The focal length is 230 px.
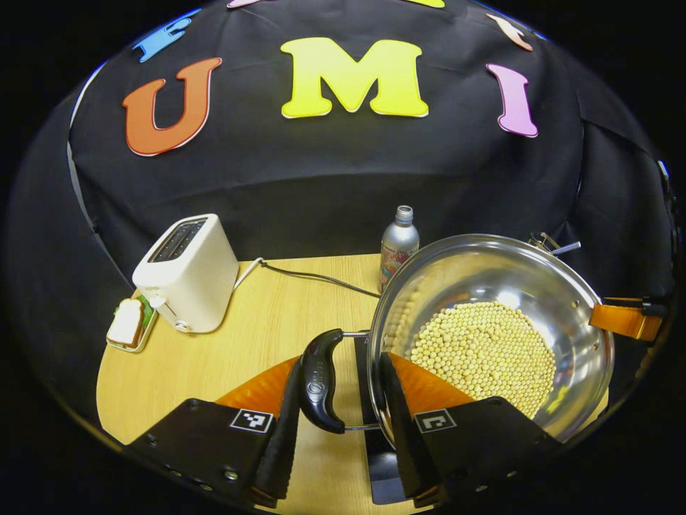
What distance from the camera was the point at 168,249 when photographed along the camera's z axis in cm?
30.6

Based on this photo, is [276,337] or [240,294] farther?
[240,294]

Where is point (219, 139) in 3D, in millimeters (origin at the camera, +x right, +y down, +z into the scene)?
(-296, -320, 417)

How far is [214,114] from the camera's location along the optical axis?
37.4cm

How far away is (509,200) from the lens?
539 millimetres

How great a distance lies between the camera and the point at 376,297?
0.415 m

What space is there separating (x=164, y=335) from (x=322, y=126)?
0.607 metres

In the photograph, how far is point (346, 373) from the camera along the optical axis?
287 mm

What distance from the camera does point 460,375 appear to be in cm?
16.1

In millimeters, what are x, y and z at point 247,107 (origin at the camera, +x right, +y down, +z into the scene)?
(-224, -393, 385)

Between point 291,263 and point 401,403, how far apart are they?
441 mm

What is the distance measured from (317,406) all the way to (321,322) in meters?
0.274

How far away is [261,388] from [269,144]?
530mm

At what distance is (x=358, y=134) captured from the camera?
456mm

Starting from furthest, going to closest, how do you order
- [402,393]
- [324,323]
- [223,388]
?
[324,323] > [223,388] > [402,393]

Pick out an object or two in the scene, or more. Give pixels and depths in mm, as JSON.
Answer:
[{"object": "steel pot", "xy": [524, 286], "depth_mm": 206}, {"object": "light wooden table", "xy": [209, 357], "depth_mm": 302}, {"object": "toaster", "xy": [188, 275], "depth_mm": 289}]

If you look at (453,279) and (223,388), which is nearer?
(453,279)

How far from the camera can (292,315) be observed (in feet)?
1.258
